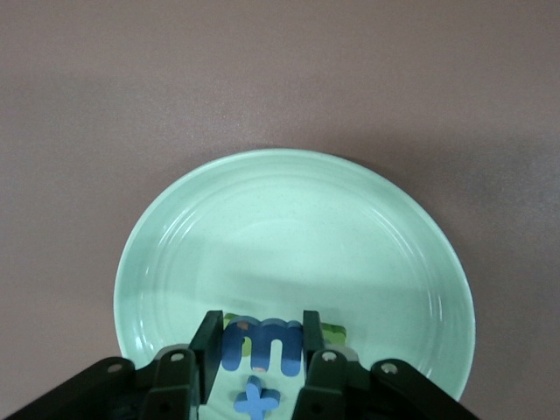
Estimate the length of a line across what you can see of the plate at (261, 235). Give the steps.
Actual size ~ 18.2 cm
Opposite edges: (124, 249), (466, 283)
Size in the image = sqrt((466 - 124)**2 + (283 - 249)**2) = 344 px
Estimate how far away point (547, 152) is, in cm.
17.4
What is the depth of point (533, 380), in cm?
19.6
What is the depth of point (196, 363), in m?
0.115
